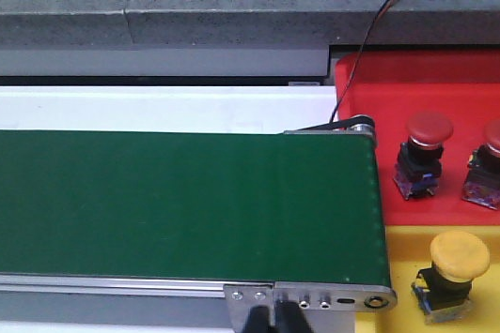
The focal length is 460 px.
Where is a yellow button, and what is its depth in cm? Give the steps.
Position in the image: (460, 255)
Opposite edges: (431, 256), (489, 256)
Size in the image = 489 - 431 = 58 px
Physical size ≈ 3.6 cm
Depth = focal length · physical size / size in the image = 460 · 3.6 / 58 = 28.6 cm
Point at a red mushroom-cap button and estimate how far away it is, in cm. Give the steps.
Position in the image: (429, 127)
Opposite edges: (407, 128), (452, 128)
Size in the image = 452 - 407 = 45 px
Physical size ≈ 3.6 cm
Depth = focal length · physical size / size in the image = 460 · 3.6 / 45 = 36.8 cm
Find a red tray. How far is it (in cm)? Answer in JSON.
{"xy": [476, 86], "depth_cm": 54.1}
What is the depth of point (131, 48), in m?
0.535
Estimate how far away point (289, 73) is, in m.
0.563
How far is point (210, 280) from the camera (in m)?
0.311
